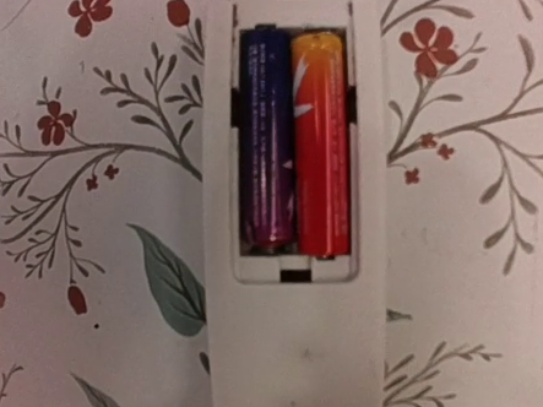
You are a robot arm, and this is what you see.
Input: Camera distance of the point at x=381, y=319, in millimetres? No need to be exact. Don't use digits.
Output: seventy-four millimetres
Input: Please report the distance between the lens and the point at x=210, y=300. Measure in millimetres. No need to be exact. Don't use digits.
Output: seventy-six millimetres
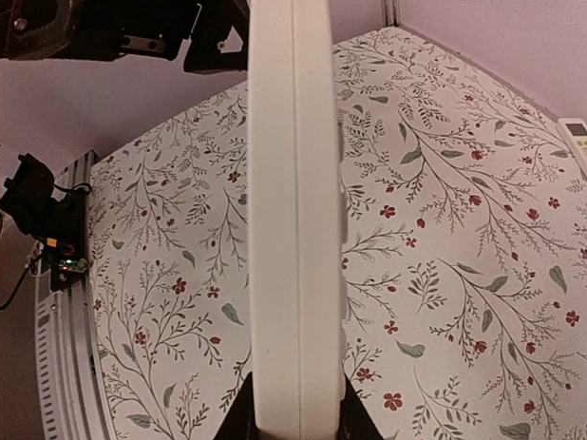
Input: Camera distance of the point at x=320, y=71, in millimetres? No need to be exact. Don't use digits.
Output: sixty-five millimetres
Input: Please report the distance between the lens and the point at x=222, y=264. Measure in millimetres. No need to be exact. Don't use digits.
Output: three hundred fifty-six millimetres
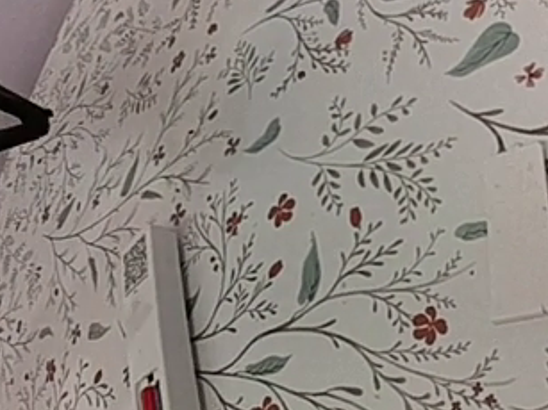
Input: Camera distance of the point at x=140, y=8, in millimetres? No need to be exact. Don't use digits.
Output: five hundred fifty-one millimetres
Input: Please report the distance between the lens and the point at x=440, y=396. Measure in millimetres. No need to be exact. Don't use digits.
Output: one hundred ninety-seven millimetres
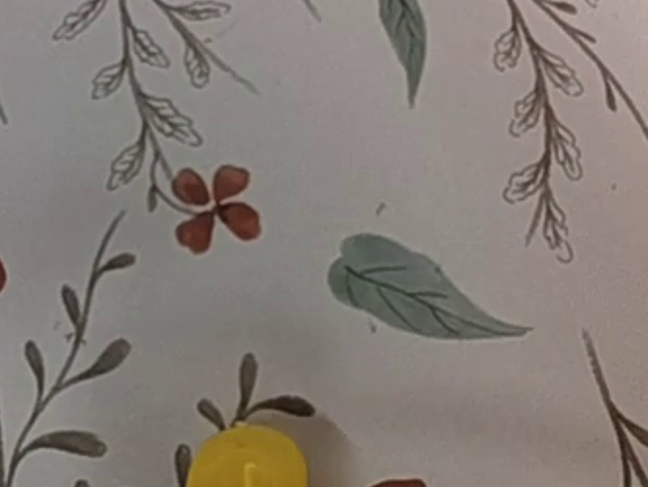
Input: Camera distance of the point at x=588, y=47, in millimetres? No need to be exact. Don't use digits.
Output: one hundred seven millimetres
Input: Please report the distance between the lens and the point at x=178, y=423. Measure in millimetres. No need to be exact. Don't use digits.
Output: ninety-nine millimetres
